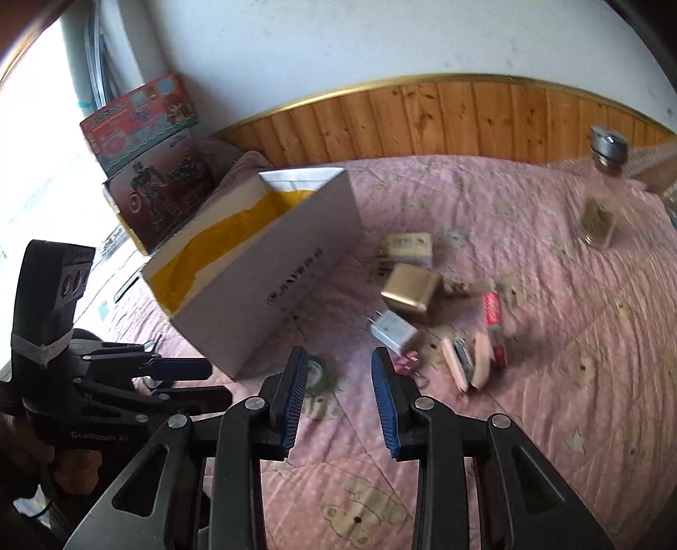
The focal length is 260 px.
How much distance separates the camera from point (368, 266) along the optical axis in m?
0.372

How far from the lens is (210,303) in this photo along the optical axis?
0.803ft

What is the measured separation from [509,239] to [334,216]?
0.266m

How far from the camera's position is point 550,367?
0.189 metres

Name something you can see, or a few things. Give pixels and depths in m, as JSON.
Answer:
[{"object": "tape roll", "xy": [320, 376], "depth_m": 0.270}]

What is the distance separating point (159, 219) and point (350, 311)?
868 millimetres

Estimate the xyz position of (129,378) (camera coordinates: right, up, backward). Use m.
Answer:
(-0.164, -0.072, -0.146)

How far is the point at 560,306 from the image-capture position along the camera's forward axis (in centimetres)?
22.5

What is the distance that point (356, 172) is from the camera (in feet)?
2.110

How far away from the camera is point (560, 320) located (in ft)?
0.706

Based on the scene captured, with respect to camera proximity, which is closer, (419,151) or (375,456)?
(375,456)

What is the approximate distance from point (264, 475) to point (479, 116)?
0.771 m

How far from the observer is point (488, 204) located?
397 millimetres

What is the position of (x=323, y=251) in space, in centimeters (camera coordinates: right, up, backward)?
(-2.0, 4.9, -36.1)

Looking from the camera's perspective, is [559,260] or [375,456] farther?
[559,260]

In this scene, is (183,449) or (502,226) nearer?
(183,449)

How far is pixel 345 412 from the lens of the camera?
0.233 metres

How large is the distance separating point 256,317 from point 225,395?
0.504 ft
